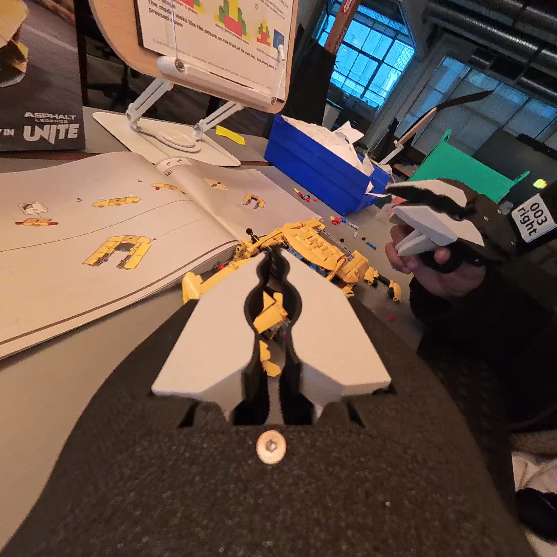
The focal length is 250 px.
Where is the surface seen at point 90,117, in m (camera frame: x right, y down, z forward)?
(-0.303, -0.259, 0.392)

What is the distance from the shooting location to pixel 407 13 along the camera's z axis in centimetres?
424.6

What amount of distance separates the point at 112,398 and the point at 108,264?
19.0cm

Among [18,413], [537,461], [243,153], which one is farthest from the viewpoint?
[243,153]

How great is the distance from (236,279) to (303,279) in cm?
2.9

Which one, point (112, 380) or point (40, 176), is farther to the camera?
point (40, 176)

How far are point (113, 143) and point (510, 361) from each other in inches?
24.70

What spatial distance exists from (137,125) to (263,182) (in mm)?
243

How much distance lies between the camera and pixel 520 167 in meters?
4.972

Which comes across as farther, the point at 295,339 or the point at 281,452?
the point at 295,339

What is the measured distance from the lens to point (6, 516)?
0.110m

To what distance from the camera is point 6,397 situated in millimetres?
135

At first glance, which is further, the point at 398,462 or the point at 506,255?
the point at 506,255

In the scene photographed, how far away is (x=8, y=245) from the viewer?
189mm

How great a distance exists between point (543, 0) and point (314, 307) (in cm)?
614.9

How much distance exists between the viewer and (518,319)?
0.294 m

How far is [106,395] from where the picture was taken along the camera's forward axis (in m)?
0.063

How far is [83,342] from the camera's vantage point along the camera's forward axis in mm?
169

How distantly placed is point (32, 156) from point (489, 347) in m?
0.594

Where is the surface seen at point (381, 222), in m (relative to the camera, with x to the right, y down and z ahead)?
(0.285, -0.155, 0.685)

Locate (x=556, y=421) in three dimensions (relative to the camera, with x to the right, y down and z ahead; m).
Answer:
(0.302, 0.155, 0.273)

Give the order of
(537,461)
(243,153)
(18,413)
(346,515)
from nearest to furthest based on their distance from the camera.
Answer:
1. (346,515)
2. (18,413)
3. (537,461)
4. (243,153)

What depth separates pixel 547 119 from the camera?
490.0 cm
